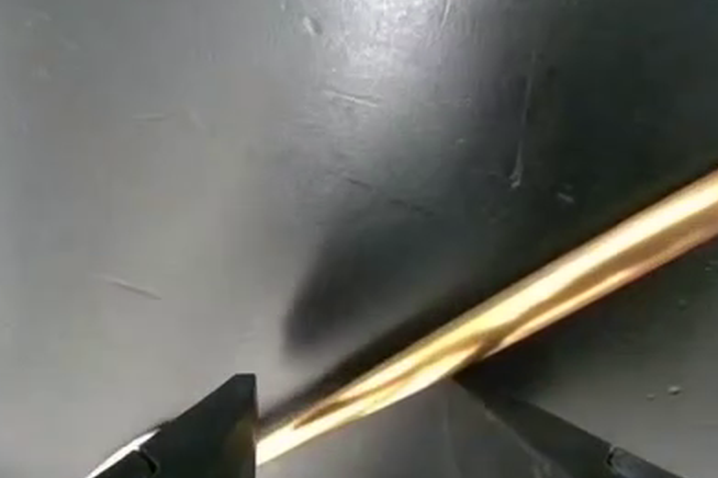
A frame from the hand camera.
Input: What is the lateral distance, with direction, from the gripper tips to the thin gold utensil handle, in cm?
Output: Right: 3.1 centimetres
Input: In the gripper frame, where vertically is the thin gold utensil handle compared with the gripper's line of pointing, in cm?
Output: Up: 2.7 centimetres
